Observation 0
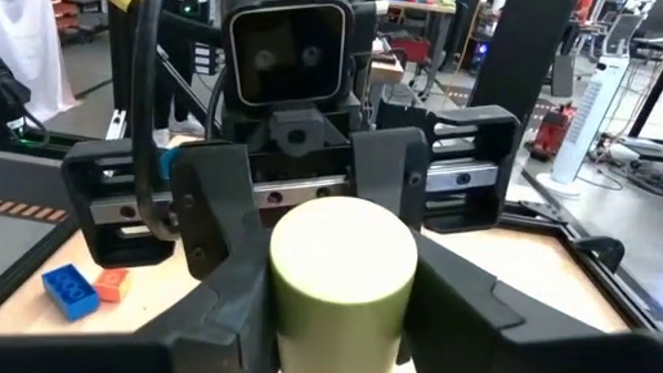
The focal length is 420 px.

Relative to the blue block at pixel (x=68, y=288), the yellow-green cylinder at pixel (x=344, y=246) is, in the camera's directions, 241 mm to the right, 95 mm up and 352 mm back.
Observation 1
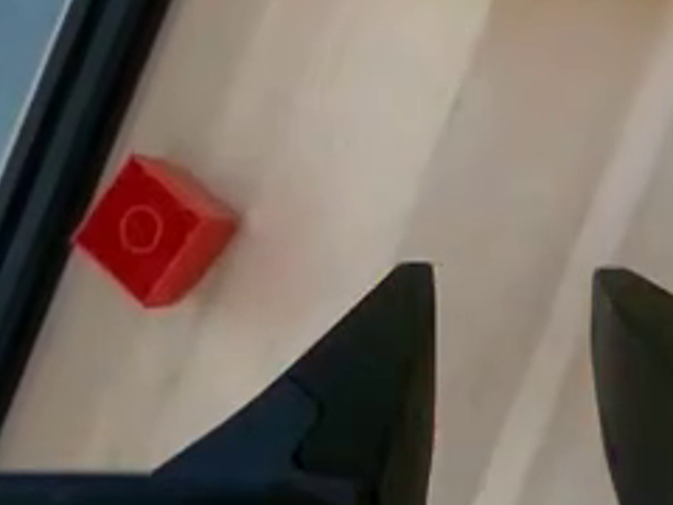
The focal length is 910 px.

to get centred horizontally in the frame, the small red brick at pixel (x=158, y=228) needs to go right.
